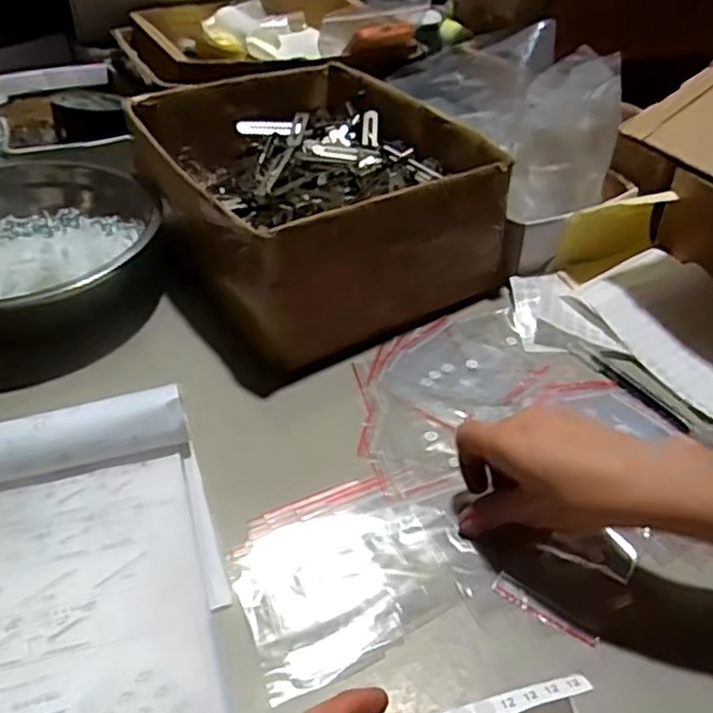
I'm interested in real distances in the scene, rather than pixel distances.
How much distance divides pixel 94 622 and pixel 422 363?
0.310 metres

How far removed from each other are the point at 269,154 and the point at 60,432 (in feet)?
1.275

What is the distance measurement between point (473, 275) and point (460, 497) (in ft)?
0.839

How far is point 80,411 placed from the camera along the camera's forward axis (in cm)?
48.0

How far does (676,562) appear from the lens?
424 mm

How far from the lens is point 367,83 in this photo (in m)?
0.743

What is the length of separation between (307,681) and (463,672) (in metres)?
0.087

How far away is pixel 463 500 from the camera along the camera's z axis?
465mm

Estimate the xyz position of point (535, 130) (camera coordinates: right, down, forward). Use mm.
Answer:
(179, -223, 688)

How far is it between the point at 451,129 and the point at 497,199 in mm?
93

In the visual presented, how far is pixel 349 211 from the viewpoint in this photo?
0.521 m

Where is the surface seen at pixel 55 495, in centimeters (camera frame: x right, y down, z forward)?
(-19.2, 9.0, 45.5)

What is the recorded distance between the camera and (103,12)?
2.927 feet

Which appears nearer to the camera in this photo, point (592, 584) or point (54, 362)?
point (592, 584)

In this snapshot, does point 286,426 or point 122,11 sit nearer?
point 286,426

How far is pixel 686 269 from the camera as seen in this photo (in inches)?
24.31

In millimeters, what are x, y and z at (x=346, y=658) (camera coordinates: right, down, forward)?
(-6, 171, 381)

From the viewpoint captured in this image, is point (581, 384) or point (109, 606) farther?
point (581, 384)

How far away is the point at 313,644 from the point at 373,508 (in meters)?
0.101

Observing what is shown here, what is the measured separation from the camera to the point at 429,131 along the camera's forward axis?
685 millimetres

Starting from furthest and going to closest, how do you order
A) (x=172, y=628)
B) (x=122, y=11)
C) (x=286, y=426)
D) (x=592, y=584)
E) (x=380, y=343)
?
(x=122, y=11)
(x=380, y=343)
(x=286, y=426)
(x=592, y=584)
(x=172, y=628)

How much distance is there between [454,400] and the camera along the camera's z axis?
21.32 inches

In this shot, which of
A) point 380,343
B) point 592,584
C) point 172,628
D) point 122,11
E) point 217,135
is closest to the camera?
point 172,628
